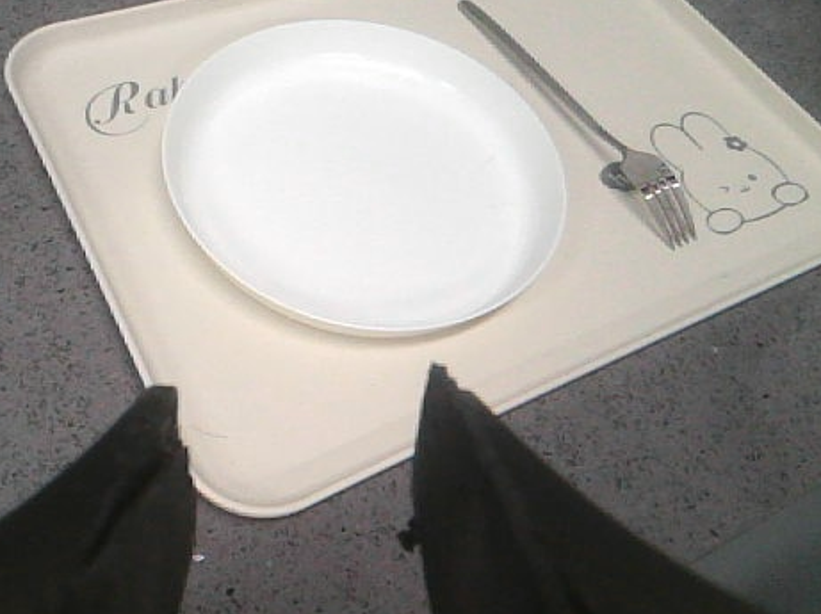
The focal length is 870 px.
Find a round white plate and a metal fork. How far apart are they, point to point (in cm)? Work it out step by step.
Round white plate: at (371, 182), depth ≈ 40.3 cm
Metal fork: at (643, 173), depth ≈ 42.8 cm
Gap in the image plane ≈ 13.5 cm
Depth gap = 42.8 − 40.3 = 2.5 cm
Distance = √(gap in the image plane² + depth gap²) = √(13.5² + 2.5²) = 13.7 cm
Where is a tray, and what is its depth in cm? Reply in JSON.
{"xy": [296, 412], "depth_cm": 33.4}
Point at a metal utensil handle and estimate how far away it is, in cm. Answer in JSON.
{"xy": [474, 13], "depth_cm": 48.6}
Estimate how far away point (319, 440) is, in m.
0.33
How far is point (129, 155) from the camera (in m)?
0.40
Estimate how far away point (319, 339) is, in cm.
35.5
